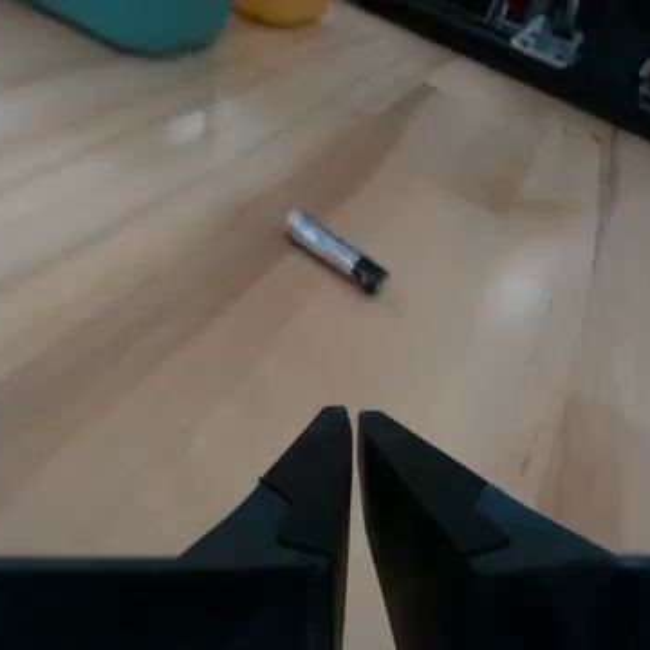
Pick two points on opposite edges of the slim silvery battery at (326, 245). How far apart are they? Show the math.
Physical span ≈ 4.4 cm
Edge pixels: (287, 217), (379, 284)
Span in pixels = √((379 − 287)² + (284 − 217)²) = 114 px
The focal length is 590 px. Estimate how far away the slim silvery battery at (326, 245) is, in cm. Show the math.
Distance = focal length × physical span / span in pixels = 590 × 4.4 / 114 = 22.8 cm
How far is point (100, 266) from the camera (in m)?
0.185
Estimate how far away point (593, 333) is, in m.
0.238
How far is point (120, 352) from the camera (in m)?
0.162
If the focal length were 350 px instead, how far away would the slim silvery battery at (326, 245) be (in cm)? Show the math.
Distance = focal length × physical span / span in pixels = 350 × 4.4 / 114 = 13.5 cm
